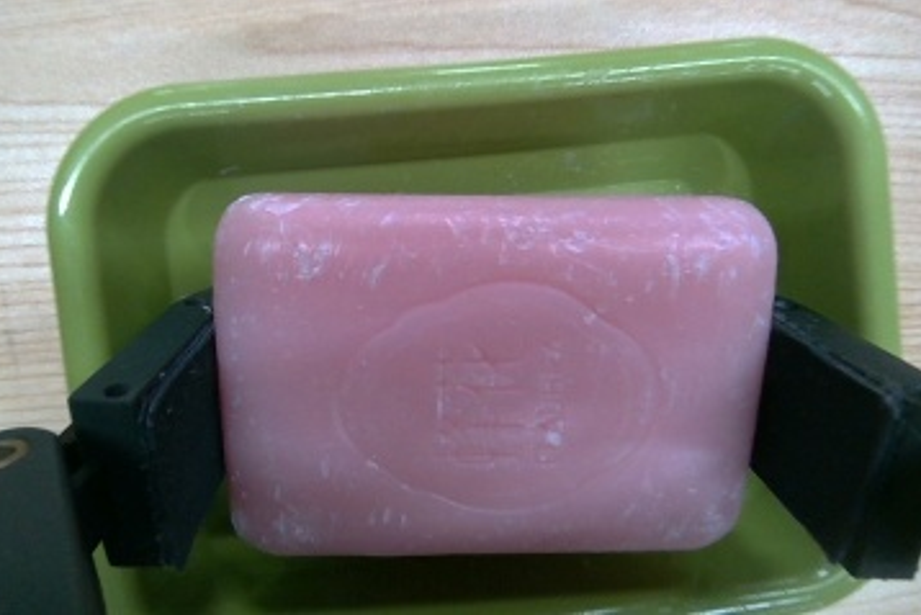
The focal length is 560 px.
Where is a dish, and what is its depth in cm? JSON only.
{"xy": [456, 140], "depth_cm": 9.6}
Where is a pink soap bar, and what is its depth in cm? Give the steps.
Location: (495, 371)
Endpoints: (219, 375), (760, 375)
Size in pixels = 760 - 219 = 541 px
Real size ≈ 7.3 cm
Depth = focal length · real size / size in pixels = 560 · 7.3 / 541 = 7.6 cm
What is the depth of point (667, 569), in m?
0.10
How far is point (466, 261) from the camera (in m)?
0.07
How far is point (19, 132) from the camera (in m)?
0.11
